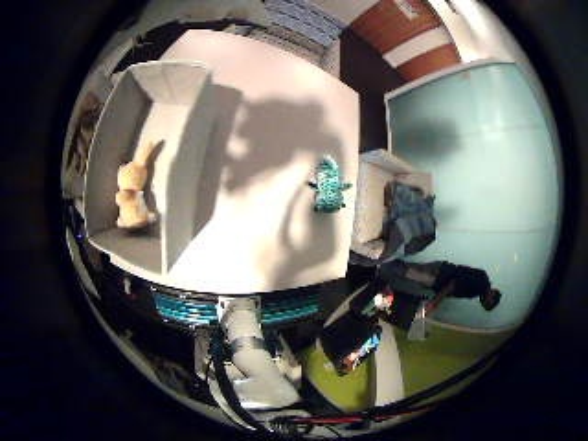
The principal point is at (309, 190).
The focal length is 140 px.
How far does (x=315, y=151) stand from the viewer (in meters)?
0.43

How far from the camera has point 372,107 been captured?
2007 mm

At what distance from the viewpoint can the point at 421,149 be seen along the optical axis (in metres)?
1.62

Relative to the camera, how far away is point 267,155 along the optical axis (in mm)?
352

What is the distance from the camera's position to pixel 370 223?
40.82 inches

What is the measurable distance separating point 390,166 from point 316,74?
0.98 metres

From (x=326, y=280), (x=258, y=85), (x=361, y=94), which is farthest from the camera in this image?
(x=361, y=94)

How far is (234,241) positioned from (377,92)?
311.6 cm

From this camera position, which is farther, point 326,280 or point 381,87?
point 381,87

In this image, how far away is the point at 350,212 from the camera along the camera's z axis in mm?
492

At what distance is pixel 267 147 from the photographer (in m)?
0.35

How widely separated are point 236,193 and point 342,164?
1.170 ft

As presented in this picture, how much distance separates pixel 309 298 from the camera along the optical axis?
1.435ft

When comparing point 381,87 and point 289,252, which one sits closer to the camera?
point 289,252

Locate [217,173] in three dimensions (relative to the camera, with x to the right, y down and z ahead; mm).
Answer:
(-218, -32, 289)

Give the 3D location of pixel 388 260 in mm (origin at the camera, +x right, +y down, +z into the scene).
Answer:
(615, 565, 899)

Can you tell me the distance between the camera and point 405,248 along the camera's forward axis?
0.96 metres

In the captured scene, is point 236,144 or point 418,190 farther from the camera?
point 418,190

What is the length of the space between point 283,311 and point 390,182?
51.18 inches

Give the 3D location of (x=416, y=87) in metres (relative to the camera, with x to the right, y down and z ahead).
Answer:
(1.794, -1.680, 1.577)

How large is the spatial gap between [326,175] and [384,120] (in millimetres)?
2541

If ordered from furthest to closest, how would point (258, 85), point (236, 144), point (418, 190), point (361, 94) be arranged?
point (361, 94), point (418, 190), point (258, 85), point (236, 144)

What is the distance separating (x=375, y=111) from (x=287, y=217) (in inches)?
98.25
